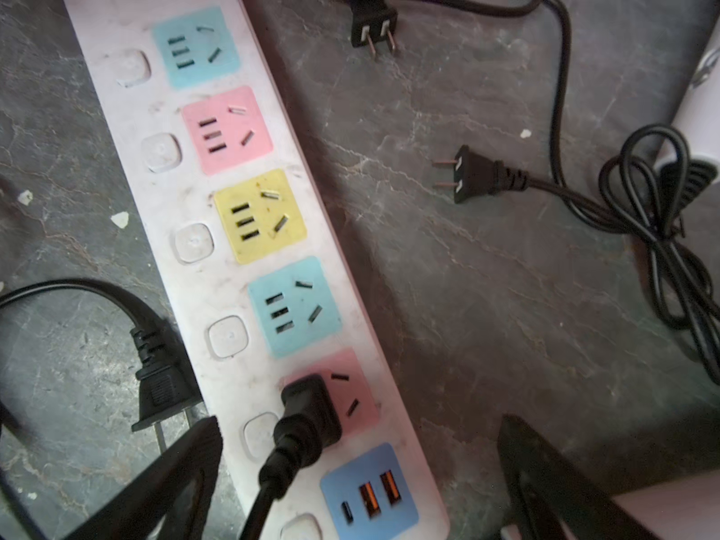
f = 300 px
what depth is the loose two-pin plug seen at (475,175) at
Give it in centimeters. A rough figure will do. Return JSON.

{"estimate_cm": 17}

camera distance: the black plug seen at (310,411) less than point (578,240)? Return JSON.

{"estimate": true}

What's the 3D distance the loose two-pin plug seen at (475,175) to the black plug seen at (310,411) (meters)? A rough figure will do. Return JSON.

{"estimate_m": 0.14}

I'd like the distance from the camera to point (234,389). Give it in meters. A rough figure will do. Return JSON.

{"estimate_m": 0.13}

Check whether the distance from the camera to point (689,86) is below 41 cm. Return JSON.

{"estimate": true}

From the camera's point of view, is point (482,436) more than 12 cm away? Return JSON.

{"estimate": true}

